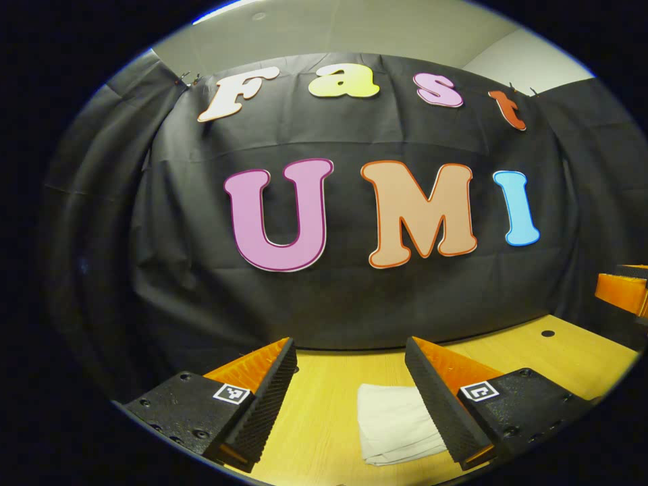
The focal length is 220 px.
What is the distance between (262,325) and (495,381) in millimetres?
666

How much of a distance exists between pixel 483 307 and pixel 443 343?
184 mm

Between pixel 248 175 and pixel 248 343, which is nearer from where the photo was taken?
pixel 248 175

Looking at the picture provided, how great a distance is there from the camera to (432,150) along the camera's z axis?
484 millimetres

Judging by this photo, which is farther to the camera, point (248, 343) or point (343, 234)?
point (248, 343)

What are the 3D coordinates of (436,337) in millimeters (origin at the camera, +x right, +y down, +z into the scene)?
(327, 326, 525)

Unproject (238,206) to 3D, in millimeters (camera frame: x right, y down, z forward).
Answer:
(-235, -113, 551)

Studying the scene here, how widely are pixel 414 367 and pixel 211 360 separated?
2.685 ft

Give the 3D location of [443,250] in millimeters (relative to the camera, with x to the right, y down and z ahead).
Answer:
(303, 22, 489)

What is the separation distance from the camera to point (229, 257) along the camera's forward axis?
22.77 inches

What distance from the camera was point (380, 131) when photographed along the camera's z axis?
502mm

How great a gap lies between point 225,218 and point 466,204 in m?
0.65

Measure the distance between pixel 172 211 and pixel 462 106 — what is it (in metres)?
1.03

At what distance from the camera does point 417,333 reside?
0.54 metres

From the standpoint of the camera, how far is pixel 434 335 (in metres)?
0.52

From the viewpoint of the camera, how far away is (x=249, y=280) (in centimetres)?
58.3

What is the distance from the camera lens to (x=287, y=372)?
11.1 centimetres

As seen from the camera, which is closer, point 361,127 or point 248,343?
point 361,127

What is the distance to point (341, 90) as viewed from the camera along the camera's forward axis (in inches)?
20.47

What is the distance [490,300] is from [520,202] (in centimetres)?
35.4

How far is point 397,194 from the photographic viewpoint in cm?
49.1
